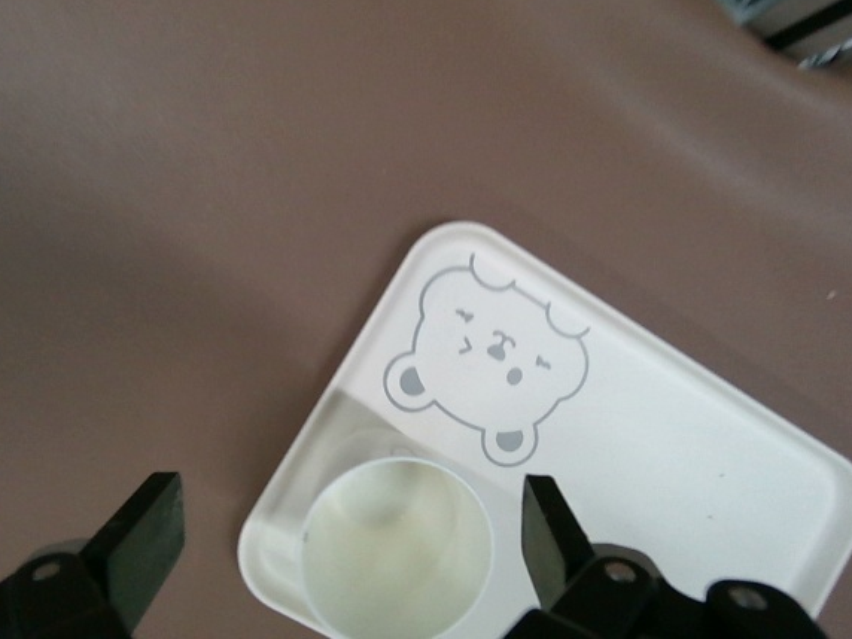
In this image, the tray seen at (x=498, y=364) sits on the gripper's right.
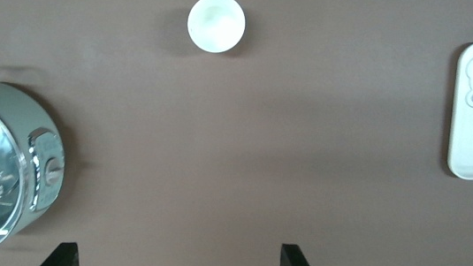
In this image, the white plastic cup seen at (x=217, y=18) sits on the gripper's right.
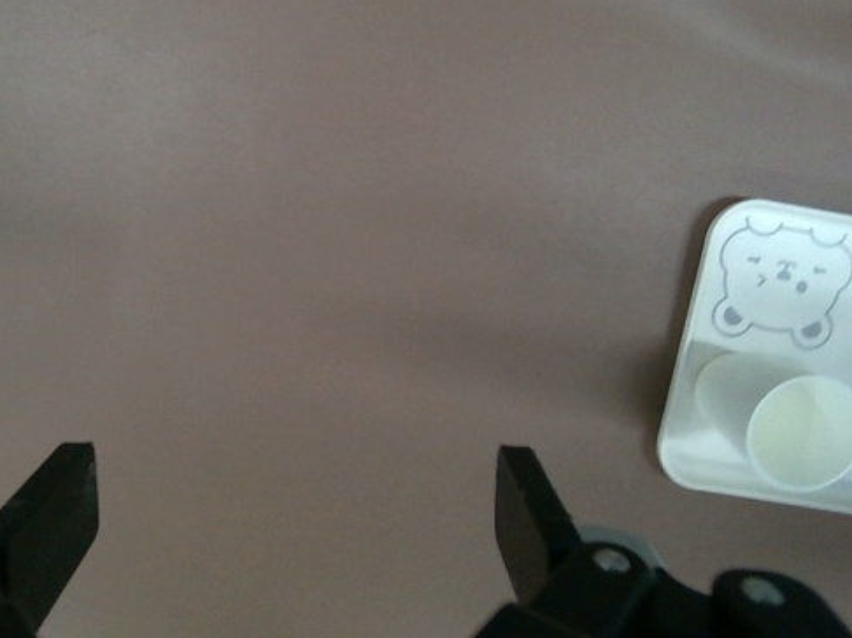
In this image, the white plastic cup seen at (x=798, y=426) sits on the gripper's right.
